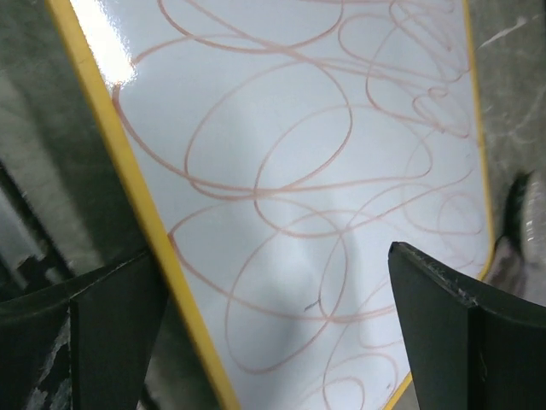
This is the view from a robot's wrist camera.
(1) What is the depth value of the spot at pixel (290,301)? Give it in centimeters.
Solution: I'd say 18.7 cm.
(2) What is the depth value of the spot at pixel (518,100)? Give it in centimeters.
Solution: I'd say 34.6 cm.
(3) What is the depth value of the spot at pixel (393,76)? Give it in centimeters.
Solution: I'd say 22.1 cm.
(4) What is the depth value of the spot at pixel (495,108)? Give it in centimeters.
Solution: I'd say 31.8 cm.
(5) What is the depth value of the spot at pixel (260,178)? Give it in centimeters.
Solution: I'd say 17.1 cm.
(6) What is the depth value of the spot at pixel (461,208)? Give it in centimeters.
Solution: I'd say 28.4 cm.
